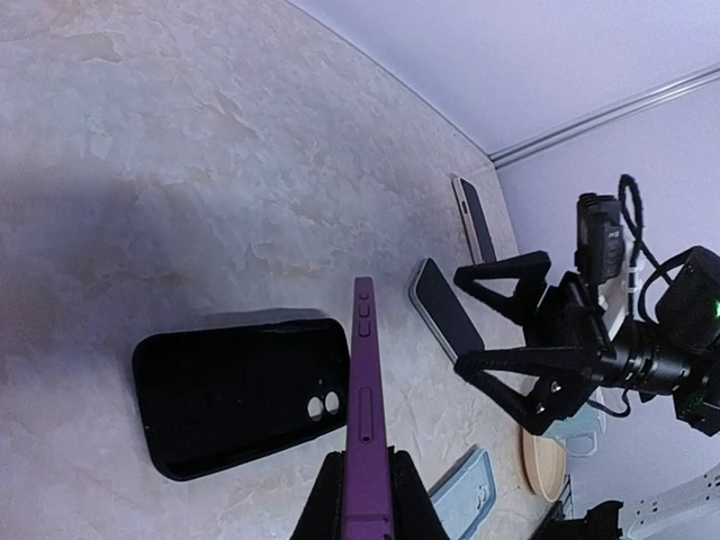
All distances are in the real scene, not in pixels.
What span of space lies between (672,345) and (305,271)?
28.9 cm

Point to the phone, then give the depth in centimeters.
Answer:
(366, 384), 9.0 centimeters

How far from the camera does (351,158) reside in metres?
0.38

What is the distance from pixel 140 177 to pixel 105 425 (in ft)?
0.45

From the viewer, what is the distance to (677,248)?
61.4 centimetres

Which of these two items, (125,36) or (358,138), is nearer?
(125,36)

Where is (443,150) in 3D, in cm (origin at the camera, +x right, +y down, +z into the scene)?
(13.1, -19.1, 60.2)

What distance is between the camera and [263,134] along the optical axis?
0.29m

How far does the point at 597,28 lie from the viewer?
48.5cm

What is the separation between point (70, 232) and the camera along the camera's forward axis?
0.16 meters

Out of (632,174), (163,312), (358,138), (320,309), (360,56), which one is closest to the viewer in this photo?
(163,312)

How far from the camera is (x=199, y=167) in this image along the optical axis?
0.24 metres

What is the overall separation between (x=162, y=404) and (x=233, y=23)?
0.32 meters

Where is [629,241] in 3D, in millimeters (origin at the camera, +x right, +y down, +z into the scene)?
(163, -18, 203)

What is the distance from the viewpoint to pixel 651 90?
0.64 metres

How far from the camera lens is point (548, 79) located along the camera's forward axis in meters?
0.62

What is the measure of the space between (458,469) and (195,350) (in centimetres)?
30.5

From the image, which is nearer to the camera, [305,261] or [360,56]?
[305,261]
